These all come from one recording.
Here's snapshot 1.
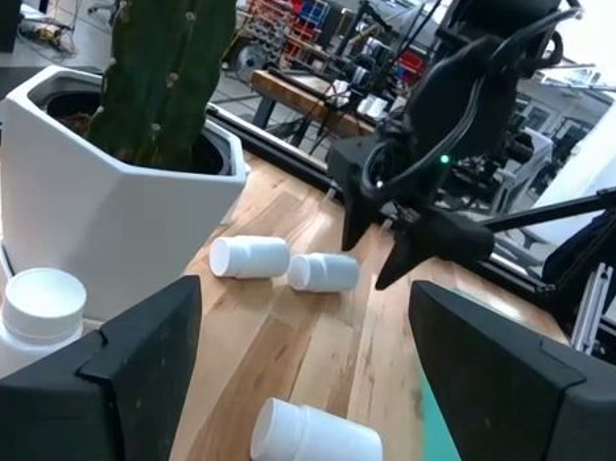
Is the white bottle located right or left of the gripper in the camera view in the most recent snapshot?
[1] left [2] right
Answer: 1
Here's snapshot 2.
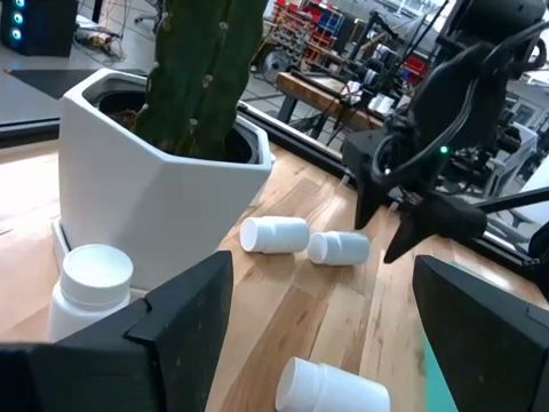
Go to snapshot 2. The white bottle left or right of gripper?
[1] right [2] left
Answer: 2
